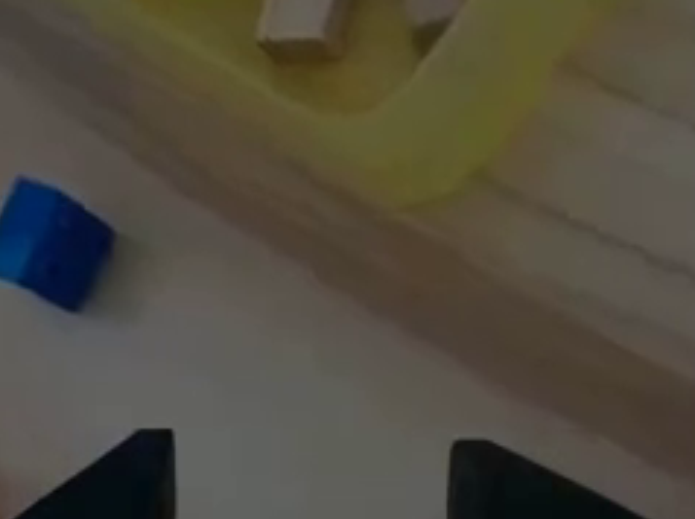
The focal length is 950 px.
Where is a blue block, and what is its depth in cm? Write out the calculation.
Pixel: (45, 252)
Endpoints: (27, 288), (72, 199)
Span in pixels = sqrt((72 - 27)**2 + (288 - 199)**2) = 100 px
True span ~ 3.1 cm
Distance = focal length * true span / span in pixels = 950 * 3.1 / 100 = 29.4 cm
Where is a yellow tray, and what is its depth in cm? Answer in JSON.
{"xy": [395, 121], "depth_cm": 21.9}
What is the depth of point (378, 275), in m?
0.275
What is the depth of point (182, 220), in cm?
31.0
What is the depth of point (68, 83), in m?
0.353
